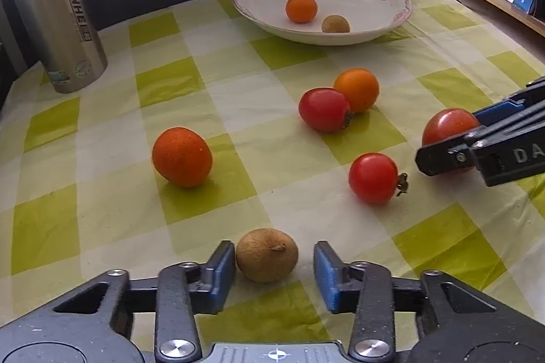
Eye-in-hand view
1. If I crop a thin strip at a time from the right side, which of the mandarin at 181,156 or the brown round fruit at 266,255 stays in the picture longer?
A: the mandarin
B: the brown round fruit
A: the mandarin
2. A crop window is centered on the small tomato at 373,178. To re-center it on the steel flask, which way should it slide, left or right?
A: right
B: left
B: left
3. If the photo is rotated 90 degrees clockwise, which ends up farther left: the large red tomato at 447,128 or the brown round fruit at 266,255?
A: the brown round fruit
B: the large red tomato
A: the brown round fruit
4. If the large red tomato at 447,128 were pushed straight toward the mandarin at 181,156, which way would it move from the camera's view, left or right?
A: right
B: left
B: left
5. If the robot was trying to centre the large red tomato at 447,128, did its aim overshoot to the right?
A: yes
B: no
B: no
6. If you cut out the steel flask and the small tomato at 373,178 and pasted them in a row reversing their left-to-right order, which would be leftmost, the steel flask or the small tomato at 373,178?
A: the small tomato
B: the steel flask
A: the small tomato
